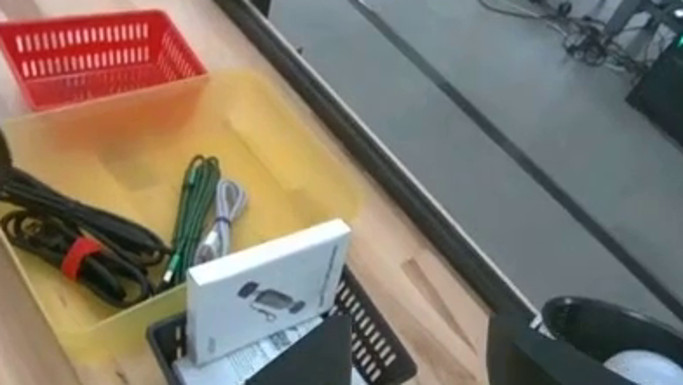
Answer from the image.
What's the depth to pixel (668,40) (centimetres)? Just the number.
279.2
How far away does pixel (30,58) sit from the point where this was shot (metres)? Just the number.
0.536
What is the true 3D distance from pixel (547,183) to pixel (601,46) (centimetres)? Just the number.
123.3
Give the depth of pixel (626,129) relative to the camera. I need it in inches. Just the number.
100.2
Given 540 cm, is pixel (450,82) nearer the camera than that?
yes
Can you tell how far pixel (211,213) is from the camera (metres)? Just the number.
0.499
